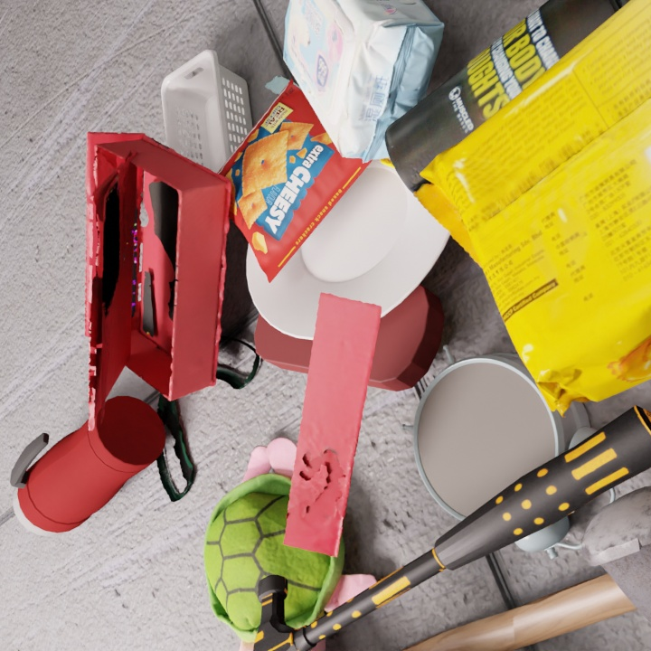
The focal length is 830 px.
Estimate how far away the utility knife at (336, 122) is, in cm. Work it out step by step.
Edge pixels: (265, 85), (389, 82)
True span parallel to the image plane ≈ 10.5 cm
Span in pixels = sqrt((389 - 265)^2 + (85 - 82)^2) = 124 px
Distance from the camera = focal length * true span / span in pixels = 830 * 10.5 / 124 = 70.3 cm
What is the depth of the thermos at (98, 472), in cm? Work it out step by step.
Edge pixels: (21, 522), (156, 411)
True span parallel to the image plane ≈ 18.1 cm
Span in pixels = sqrt((156 - 21)^2 + (522 - 411)^2) = 175 px
Distance from the camera = focal length * true span / span in pixels = 830 * 18.1 / 175 = 85.8 cm
